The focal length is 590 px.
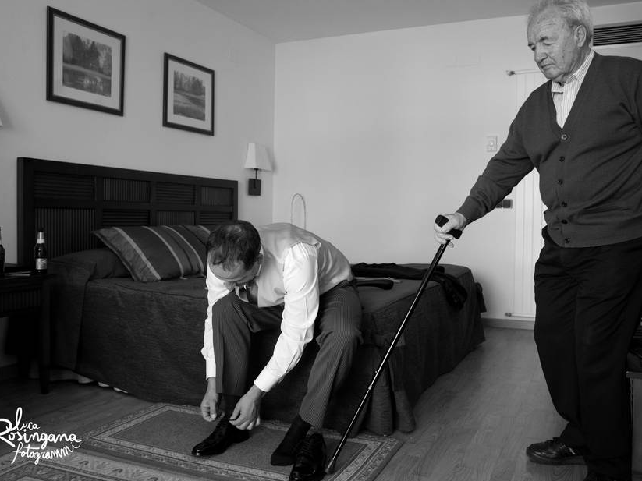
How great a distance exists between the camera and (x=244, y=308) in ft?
7.45

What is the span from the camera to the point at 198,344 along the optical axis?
2.65 metres

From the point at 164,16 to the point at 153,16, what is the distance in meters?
0.13

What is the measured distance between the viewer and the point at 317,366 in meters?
2.07

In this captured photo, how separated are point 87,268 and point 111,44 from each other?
151 cm

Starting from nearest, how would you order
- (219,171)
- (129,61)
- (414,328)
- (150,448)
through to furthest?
1. (150,448)
2. (414,328)
3. (129,61)
4. (219,171)

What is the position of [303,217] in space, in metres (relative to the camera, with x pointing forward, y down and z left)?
(5.54, -0.21, 0.17)

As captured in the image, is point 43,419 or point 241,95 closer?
point 43,419

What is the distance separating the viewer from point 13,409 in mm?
2656

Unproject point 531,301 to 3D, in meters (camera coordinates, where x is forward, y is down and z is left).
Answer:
(4.61, 0.48, -1.66)

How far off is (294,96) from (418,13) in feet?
4.61

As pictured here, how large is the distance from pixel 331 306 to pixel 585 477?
1.04 metres

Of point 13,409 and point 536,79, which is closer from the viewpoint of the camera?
point 13,409

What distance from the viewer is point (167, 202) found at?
4.19 meters

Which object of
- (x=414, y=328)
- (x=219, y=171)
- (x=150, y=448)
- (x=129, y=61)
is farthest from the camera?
(x=219, y=171)

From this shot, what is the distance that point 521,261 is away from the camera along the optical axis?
4.65 m

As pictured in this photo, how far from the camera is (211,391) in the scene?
2.14 m

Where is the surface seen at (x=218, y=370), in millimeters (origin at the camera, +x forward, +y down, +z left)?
(2194, 481, 379)

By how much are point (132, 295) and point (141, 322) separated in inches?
5.8

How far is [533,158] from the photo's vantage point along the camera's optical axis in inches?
76.8

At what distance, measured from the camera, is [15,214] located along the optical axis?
10.5 feet

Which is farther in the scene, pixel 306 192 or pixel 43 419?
pixel 306 192

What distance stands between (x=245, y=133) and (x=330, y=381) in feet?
11.4
